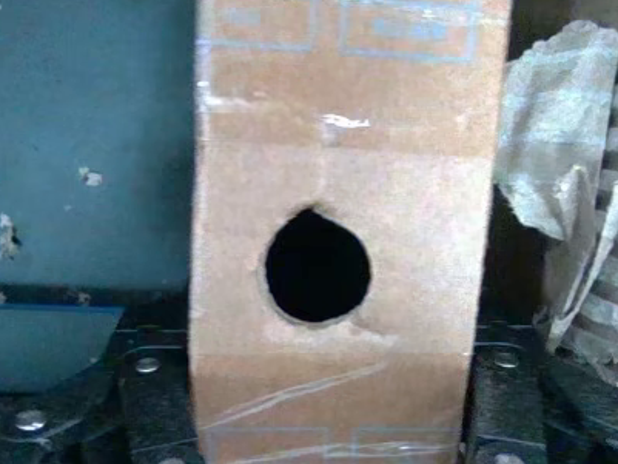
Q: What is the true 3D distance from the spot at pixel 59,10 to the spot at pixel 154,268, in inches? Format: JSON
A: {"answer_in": 4.3}
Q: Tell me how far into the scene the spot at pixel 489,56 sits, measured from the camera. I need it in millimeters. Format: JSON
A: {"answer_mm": 102}
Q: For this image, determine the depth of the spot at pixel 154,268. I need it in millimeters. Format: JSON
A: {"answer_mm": 288}
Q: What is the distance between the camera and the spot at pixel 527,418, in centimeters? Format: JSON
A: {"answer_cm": 10.3}
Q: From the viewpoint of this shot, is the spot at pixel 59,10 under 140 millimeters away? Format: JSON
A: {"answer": false}
